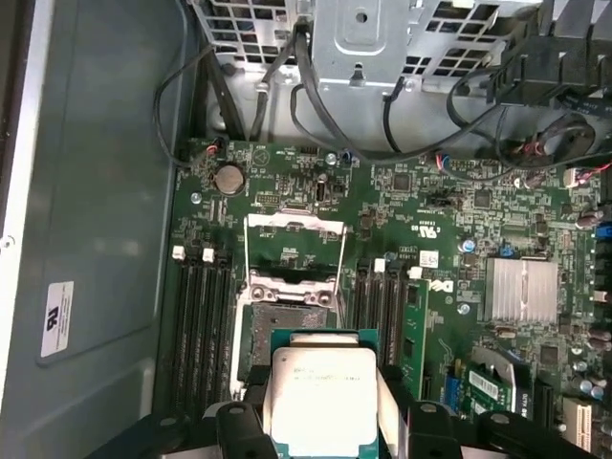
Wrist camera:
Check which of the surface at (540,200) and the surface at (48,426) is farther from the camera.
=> surface at (540,200)
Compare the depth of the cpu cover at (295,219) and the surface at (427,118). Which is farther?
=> surface at (427,118)
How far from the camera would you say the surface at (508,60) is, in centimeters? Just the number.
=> 21.3
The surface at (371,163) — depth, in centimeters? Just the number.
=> 26.1
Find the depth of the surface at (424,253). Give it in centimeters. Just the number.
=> 26.7
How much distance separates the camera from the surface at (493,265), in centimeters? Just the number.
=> 25.6
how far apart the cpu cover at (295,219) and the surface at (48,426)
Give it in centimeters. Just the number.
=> 15.2
